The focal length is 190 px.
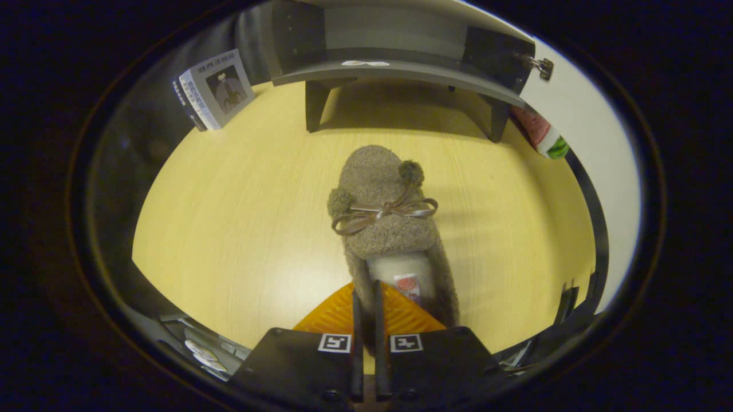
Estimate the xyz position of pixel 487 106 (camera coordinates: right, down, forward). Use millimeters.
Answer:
(269, -285, 303)

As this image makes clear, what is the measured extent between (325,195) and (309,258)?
0.08 metres

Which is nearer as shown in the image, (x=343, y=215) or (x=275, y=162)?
(x=343, y=215)

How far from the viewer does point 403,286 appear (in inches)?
5.45

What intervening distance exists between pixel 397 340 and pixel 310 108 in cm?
28.9

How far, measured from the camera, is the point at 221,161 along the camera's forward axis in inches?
8.72

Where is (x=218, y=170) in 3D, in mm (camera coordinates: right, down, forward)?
(-239, -77, 214)

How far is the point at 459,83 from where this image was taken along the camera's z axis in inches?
5.55

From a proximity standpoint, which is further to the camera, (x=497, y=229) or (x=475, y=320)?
(x=497, y=229)

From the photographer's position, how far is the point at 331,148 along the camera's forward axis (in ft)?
0.74

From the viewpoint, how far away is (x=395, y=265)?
0.14 meters

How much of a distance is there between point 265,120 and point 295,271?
29.8cm

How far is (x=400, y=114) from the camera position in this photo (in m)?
0.26

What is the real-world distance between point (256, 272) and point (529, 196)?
0.38m

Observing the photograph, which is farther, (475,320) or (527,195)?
(527,195)

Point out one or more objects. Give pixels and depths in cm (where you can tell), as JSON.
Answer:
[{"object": "white insole", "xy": [401, 271], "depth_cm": 14.3}, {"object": "book", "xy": [217, 92]}, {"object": "dark grey shoe cabinet", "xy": [395, 71]}, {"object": "brown fuzzy slipper", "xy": [382, 195]}, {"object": "white panel", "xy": [601, 171]}, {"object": "metal hinge", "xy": [542, 65]}]

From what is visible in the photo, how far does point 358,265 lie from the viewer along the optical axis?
129 mm

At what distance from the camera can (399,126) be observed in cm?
24.6
